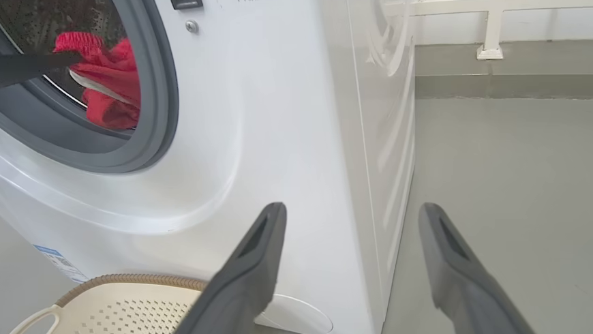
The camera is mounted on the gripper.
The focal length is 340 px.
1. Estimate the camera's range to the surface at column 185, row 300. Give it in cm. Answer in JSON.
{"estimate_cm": 45.9}
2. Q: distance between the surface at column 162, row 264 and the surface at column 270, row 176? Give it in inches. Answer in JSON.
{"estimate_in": 10.5}
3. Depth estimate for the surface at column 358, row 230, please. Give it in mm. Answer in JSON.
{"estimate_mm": 276}
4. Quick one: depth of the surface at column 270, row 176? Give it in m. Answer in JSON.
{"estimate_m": 0.265}
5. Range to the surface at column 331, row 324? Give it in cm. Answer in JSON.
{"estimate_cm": 39.6}
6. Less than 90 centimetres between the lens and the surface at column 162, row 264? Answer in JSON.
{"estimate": true}
